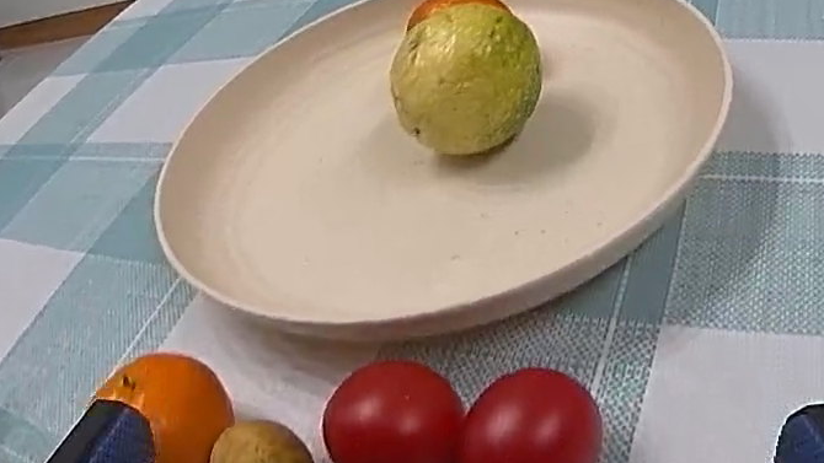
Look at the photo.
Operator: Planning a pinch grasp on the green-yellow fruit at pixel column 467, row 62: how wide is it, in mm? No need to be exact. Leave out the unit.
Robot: 47
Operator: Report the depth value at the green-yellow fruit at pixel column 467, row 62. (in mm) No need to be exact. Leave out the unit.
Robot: 222
